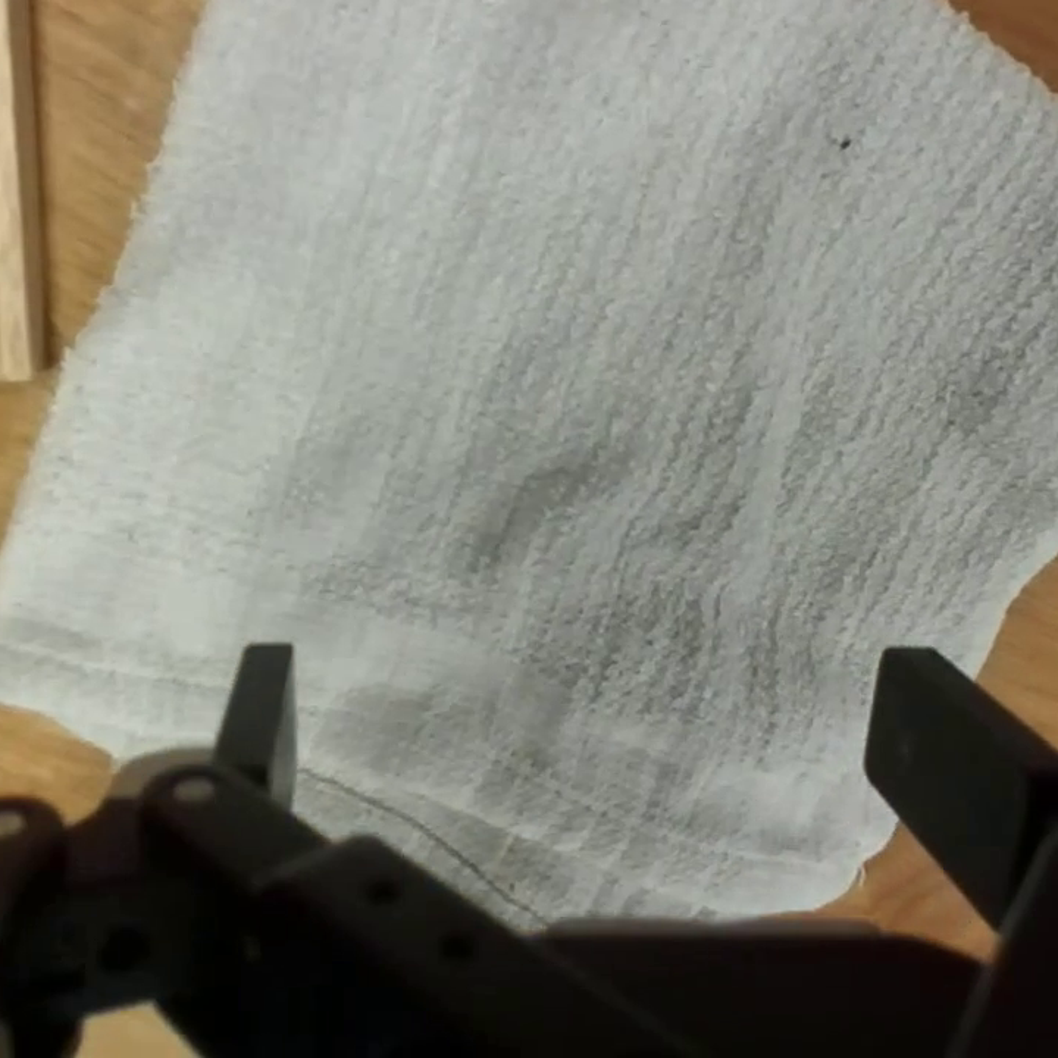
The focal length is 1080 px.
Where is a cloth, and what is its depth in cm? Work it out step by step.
Position in the image: (556, 382)
Edges: (136, 216), (1026, 584)
Apparent span = √((1026 - 136)² + (584 - 216)²) = 963 px
Actual span ≈ 19.8 cm
Distance = focal length × actual span / apparent span = 1080 × 19.8 / 963 = 22.2 cm
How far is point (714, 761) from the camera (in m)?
0.241
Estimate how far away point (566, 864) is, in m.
0.256
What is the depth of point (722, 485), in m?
0.219
